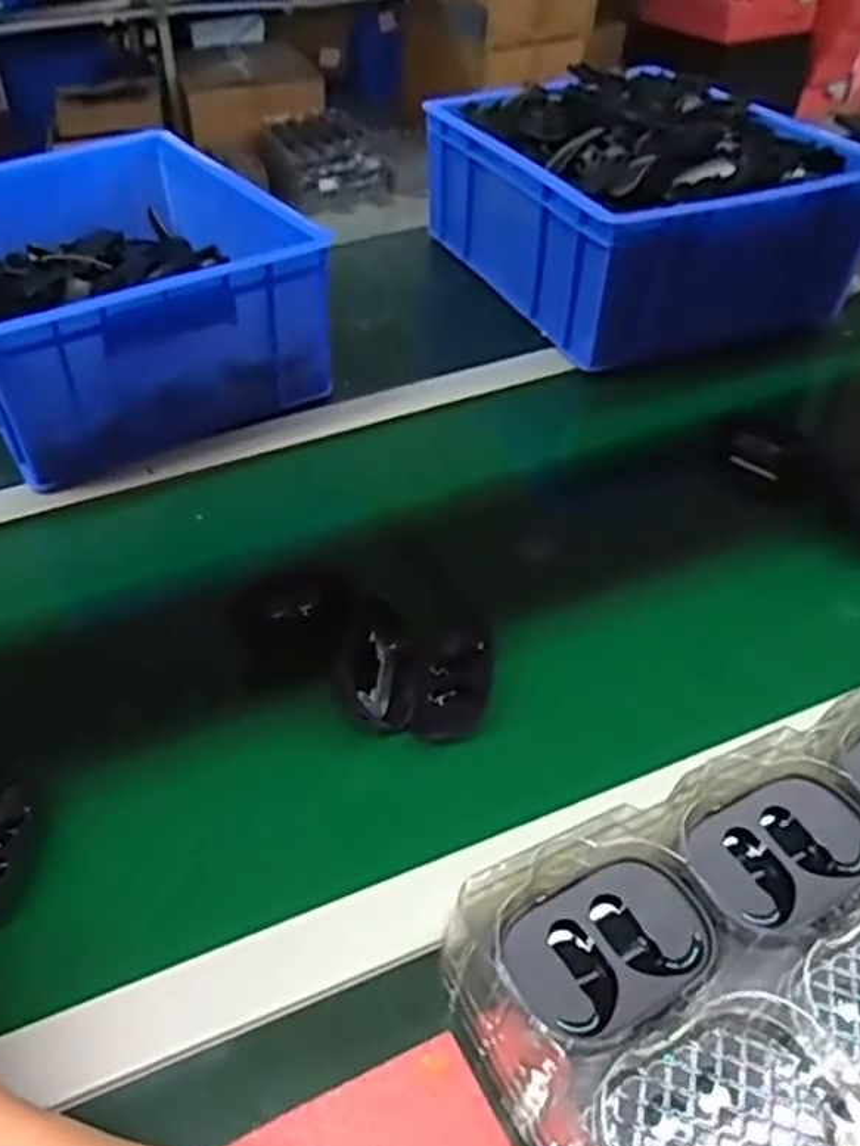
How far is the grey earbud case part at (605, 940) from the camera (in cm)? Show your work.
Opposite edges: (520, 1000), (700, 902)
Physical size ≈ 8.6 cm
Size in the image = √((700 - 520)² + (1000 - 902)²) = 205 px
Focal length ≈ 850 px
Distance from the camera = focal length × physical size / size in the image = 850 × 8.6 / 205 = 35.7 cm
